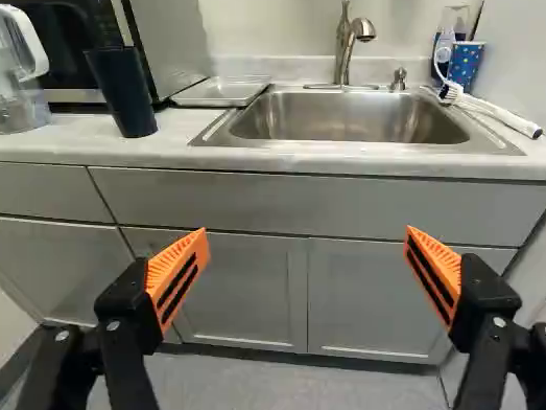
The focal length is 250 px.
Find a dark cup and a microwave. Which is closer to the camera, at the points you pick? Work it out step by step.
Dark cup: pixel (124, 94), depth ~ 44.2 cm
Microwave: pixel (165, 20), depth ~ 59.1 cm
Depths: 44.2 < 59.1
Answer: dark cup
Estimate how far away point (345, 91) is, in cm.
76.7
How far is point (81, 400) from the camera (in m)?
0.096
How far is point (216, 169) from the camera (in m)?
0.450
